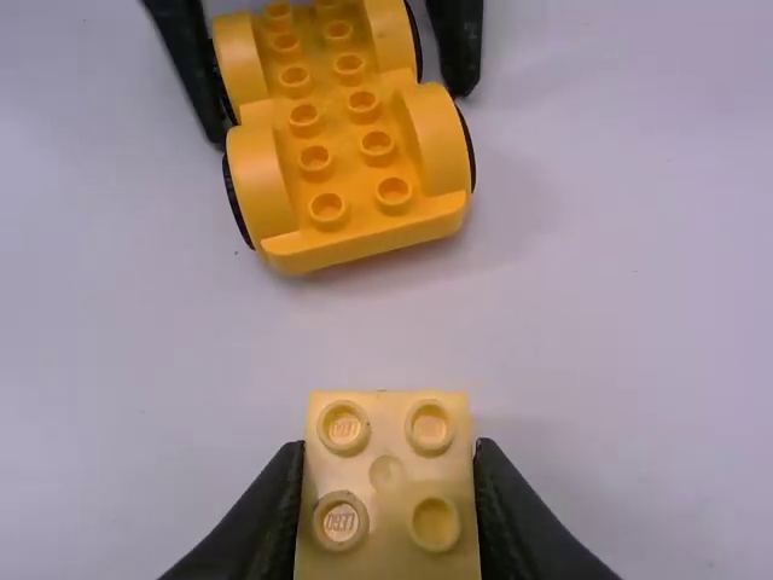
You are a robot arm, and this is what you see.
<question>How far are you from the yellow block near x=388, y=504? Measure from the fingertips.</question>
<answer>1.1cm.</answer>
